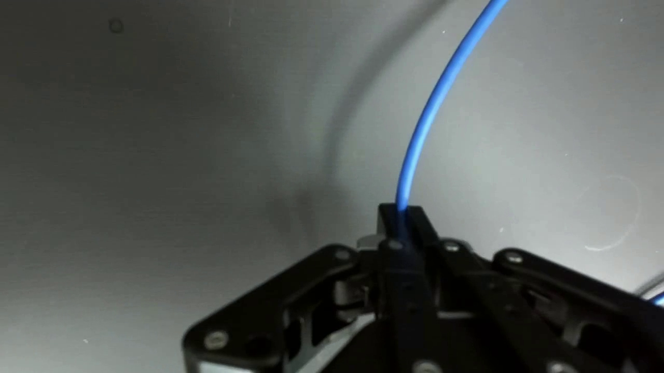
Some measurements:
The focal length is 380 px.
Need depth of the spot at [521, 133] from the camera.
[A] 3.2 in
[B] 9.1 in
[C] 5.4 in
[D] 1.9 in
[B]
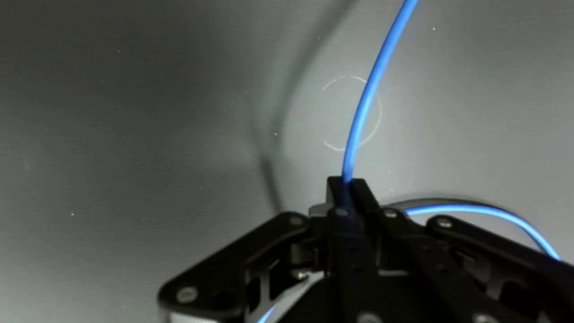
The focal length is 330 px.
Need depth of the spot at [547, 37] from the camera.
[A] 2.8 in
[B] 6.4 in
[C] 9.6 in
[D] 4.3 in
[C]
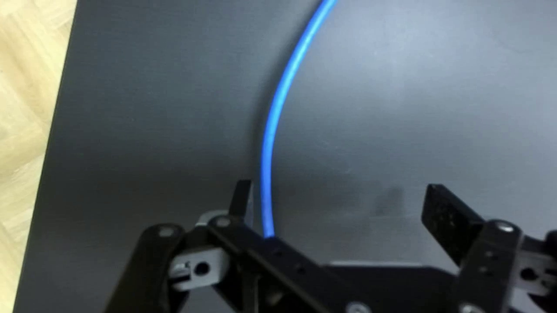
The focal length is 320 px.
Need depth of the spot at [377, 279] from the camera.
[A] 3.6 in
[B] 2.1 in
[A]
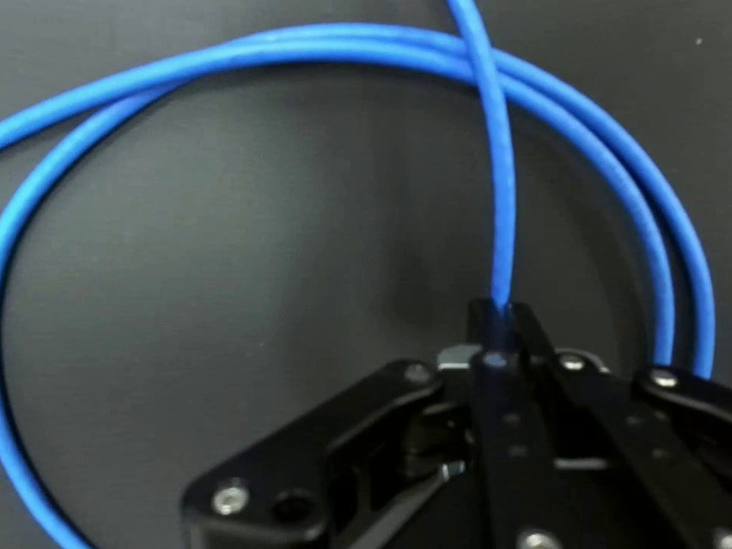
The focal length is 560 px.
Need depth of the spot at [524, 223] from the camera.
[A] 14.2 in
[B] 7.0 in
[B]
